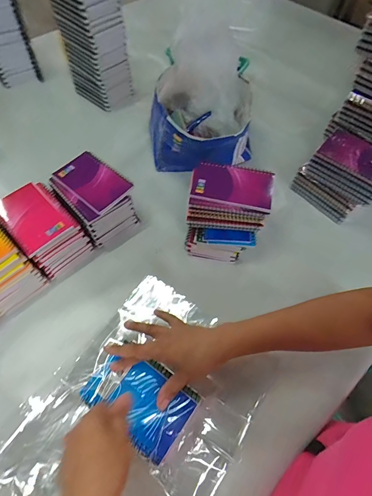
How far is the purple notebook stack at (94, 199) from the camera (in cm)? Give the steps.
Endpoints: (72, 160), (124, 230)
Real size ≈ 15.7 cm
Size in the image = √((124 - 72)² + (230 - 160)²) = 87 px
Focal length ≈ 310 px
Distance = focal length · real size / size in the image = 310 · 15.7 / 87 = 55.9 cm
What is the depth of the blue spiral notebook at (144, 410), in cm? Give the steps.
Endpoints: (98, 368), (178, 434)
Real size ≈ 13.4 cm
Size in the image = √((178 - 98)² + (434 - 368)²) = 104 px
Distance = focal length · real size / size in the image = 310 · 13.4 / 104 = 39.9 cm
